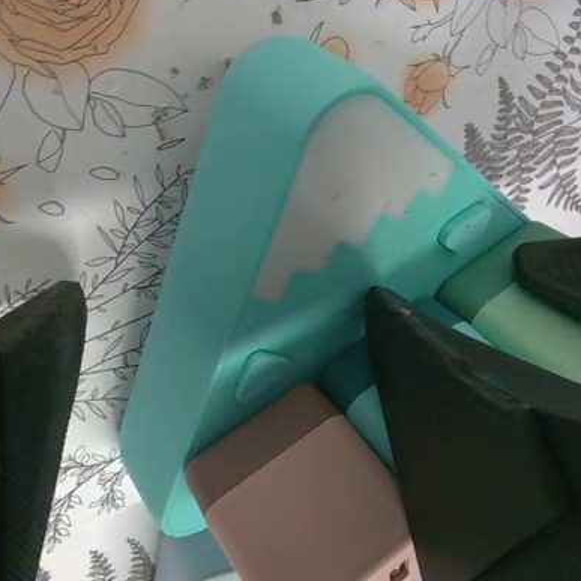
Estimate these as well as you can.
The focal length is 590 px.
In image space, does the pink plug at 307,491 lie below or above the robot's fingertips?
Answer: Below
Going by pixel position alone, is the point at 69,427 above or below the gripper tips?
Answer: Below
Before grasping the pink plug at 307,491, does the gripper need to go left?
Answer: No
